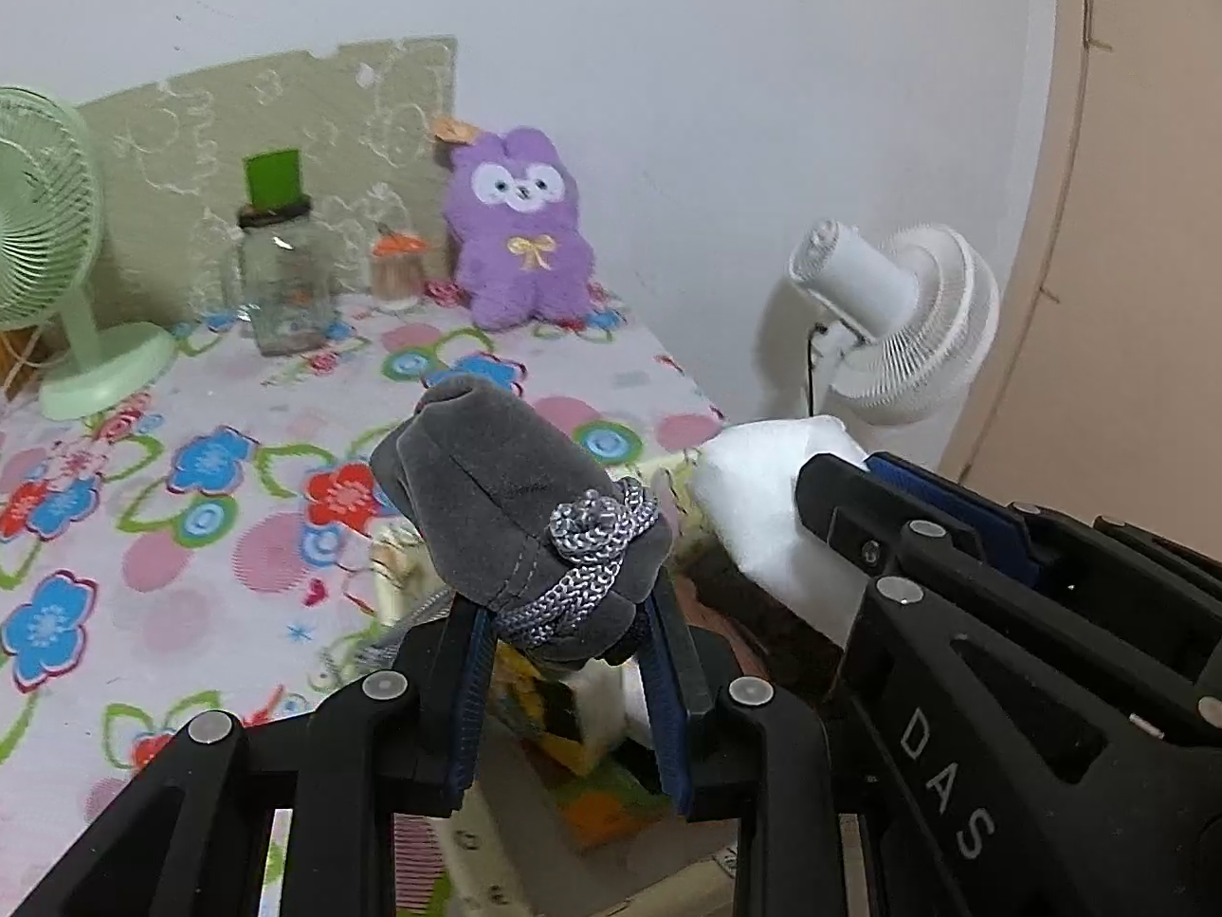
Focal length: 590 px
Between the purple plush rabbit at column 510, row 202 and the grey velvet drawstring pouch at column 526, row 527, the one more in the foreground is the grey velvet drawstring pouch.
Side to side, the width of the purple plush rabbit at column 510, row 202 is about 12.1 centimetres.
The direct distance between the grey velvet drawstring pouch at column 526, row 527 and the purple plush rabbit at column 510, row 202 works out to 49.8 centimetres.
